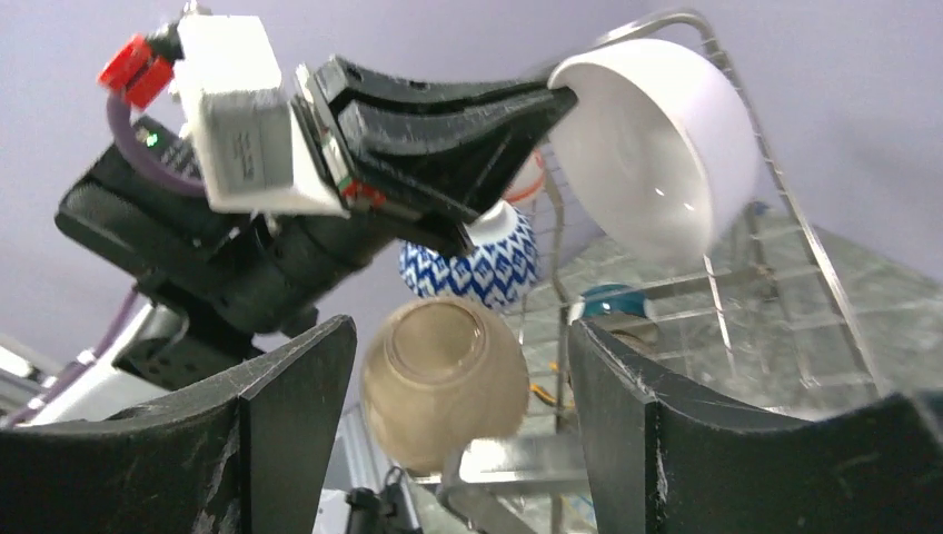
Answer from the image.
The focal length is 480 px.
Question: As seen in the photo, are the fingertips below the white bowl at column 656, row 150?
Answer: yes

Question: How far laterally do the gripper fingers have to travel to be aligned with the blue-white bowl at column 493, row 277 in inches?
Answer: right by 0.6 inches

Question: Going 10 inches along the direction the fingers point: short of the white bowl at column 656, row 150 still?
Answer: no

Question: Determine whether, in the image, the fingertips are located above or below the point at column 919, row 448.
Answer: above

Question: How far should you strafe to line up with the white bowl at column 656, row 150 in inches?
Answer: right by 3.8 inches

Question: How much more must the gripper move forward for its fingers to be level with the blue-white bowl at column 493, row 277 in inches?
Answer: approximately 5.1 inches

